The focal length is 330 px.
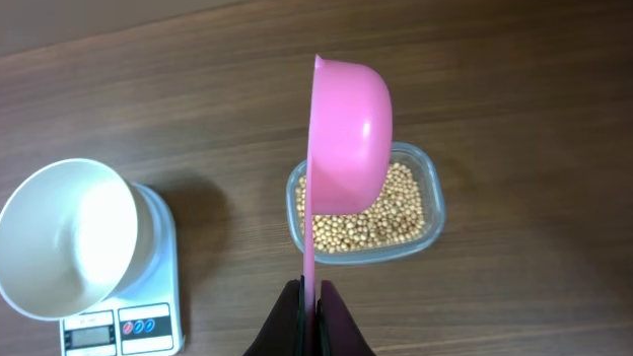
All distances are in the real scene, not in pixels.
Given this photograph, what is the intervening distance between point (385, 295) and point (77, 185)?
1.278 feet

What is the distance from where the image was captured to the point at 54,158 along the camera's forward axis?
478mm

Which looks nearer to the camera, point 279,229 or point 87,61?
point 279,229

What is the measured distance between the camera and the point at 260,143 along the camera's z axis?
1.473 feet

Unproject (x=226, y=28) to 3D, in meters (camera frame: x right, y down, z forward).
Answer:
(-0.138, -0.228, 0.498)

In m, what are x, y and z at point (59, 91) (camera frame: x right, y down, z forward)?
(-0.405, -0.136, 0.505)

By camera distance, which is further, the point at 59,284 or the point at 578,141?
the point at 578,141

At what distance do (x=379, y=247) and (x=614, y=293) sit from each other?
0.271 m

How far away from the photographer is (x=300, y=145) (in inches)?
17.40

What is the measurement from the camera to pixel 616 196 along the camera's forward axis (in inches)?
15.23

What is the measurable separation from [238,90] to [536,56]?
407mm

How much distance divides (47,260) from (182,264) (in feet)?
0.498

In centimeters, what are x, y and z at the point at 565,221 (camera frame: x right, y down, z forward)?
(29.1, 5.1, 38.6)

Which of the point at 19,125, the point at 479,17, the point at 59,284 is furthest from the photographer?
the point at 19,125

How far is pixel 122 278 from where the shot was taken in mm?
322

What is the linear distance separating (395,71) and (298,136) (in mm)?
160

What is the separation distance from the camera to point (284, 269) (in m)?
0.408

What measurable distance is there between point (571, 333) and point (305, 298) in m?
0.420

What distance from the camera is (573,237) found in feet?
1.251

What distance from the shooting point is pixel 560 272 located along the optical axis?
375 mm

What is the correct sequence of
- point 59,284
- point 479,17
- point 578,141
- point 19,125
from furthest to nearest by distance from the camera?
point 19,125, point 479,17, point 578,141, point 59,284

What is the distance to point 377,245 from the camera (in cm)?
35.2
